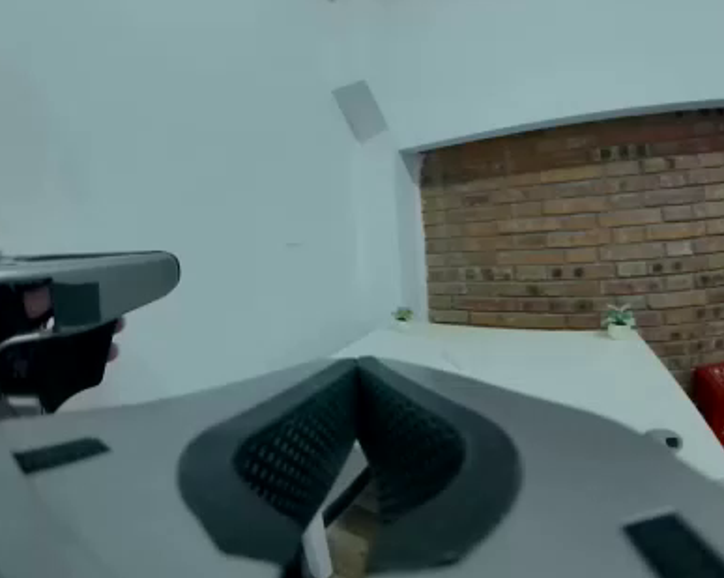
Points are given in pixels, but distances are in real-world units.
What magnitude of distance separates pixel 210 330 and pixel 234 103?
1.844 feet

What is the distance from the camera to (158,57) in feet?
1.30

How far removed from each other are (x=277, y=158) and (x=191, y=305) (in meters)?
0.46

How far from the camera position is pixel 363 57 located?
0.80 m

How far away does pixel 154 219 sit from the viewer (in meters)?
0.47

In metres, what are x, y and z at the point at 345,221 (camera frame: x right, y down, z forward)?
(-0.060, -0.238, 0.981)

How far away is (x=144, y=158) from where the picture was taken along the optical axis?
1.426 feet

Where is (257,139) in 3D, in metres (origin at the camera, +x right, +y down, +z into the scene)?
(-0.283, -0.389, 0.649)

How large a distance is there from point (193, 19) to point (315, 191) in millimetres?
604

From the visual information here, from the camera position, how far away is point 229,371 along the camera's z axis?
63.8 cm

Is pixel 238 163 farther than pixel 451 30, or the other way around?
pixel 451 30

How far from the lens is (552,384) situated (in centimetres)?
50.5

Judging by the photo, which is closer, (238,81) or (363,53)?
(238,81)

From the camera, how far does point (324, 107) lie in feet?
2.79

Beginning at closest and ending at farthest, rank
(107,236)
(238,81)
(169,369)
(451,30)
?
(107,236)
(169,369)
(238,81)
(451,30)

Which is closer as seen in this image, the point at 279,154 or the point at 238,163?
the point at 238,163

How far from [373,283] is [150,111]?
883 mm

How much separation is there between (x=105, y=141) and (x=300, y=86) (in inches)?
24.51

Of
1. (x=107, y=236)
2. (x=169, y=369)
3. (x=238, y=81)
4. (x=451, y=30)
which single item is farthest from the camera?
(x=451, y=30)

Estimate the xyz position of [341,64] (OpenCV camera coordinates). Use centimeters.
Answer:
(-7.5, -83.9, 84.6)

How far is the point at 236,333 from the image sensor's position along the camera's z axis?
652 mm

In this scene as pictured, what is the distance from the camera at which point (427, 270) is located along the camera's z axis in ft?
3.83

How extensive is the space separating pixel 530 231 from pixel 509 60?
61.3cm
